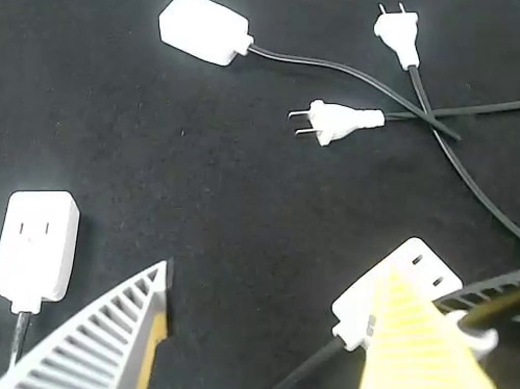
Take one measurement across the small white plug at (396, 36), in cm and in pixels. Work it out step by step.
Physical size ~ 2.2 cm
Endpoints: (381, 37), (416, 36)
Size in the image = sqrt((416 - 381)**2 + (37 - 36)**2) = 35 px
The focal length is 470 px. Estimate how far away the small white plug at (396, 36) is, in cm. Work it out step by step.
Distance = focal length * physical size / size in the image = 470 * 2.2 / 35 = 29.5 cm
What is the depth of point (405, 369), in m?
0.087
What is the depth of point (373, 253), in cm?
23.5
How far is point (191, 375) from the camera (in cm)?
20.8
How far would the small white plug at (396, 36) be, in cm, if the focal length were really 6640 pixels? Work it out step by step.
Distance = focal length * physical size / size in the image = 6640 * 2.2 / 35 = 417.4 cm
